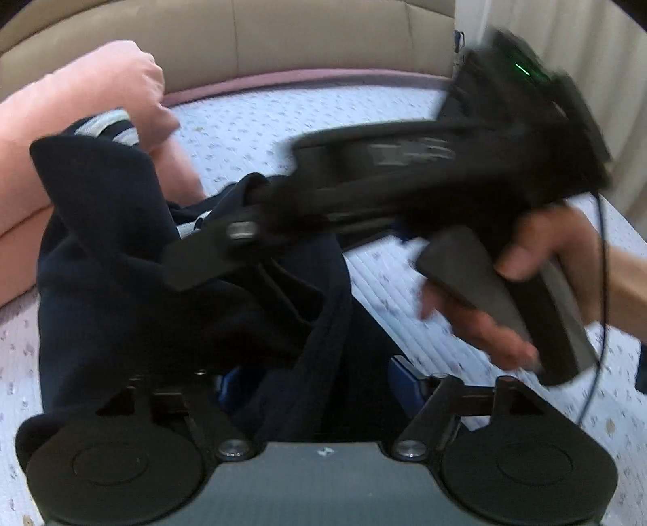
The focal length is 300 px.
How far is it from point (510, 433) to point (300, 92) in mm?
846

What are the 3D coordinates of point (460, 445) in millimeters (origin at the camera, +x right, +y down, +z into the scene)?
(31, 36, 57)

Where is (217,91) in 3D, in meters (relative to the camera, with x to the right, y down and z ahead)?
(-0.279, -0.511, 0.628)

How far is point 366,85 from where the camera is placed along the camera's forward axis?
805 mm

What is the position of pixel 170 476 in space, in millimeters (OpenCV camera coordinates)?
(-32, 39, 47)

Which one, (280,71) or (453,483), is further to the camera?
(280,71)

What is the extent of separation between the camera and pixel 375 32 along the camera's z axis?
2.412 ft

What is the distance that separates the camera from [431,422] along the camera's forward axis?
0.226 ft

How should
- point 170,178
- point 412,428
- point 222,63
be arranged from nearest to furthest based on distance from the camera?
point 412,428
point 170,178
point 222,63

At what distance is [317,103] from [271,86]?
0.639 feet

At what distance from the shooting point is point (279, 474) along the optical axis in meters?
0.053

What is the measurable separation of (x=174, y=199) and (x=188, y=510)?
335mm

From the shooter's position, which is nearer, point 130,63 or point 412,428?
point 412,428

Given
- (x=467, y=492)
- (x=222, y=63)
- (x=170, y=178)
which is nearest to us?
(x=467, y=492)

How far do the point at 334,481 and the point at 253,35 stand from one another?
36.15 inches

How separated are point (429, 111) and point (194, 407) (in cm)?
88.8

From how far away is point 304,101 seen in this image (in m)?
0.631

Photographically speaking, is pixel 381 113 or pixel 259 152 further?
pixel 381 113

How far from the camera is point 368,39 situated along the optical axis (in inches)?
29.25

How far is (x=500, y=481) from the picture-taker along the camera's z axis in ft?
0.145

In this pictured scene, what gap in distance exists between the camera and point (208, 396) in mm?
82

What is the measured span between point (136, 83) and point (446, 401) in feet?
1.129

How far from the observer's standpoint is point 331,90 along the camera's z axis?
71.8 centimetres
